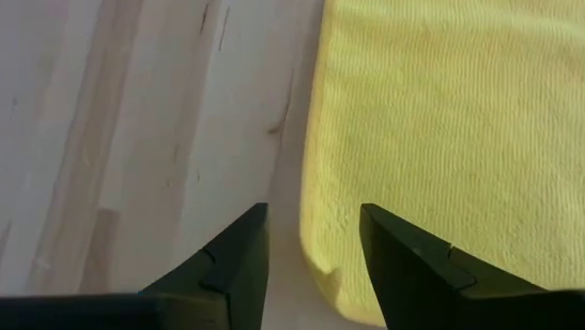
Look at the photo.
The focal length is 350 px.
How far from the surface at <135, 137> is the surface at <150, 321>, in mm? Around 163 mm, point to point.
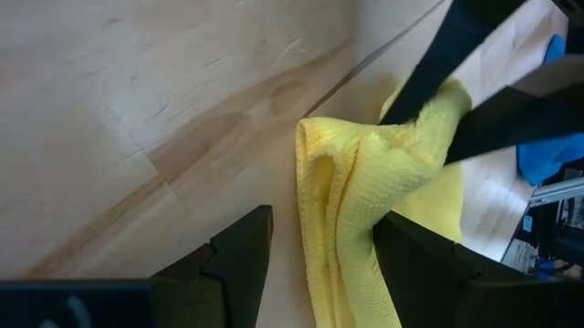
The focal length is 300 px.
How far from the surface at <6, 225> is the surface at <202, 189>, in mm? Around 43 mm, point to point.
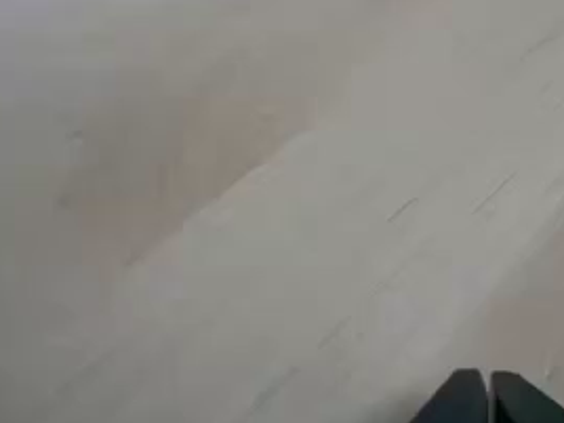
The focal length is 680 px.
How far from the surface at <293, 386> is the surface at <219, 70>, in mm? Around 55 mm, point to point.
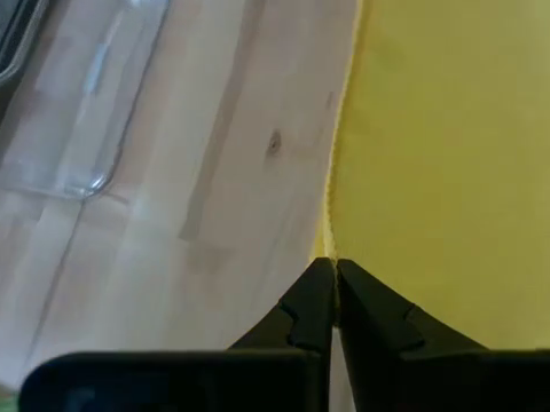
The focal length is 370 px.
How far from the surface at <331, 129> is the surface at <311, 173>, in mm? Around 28 mm, point to point.
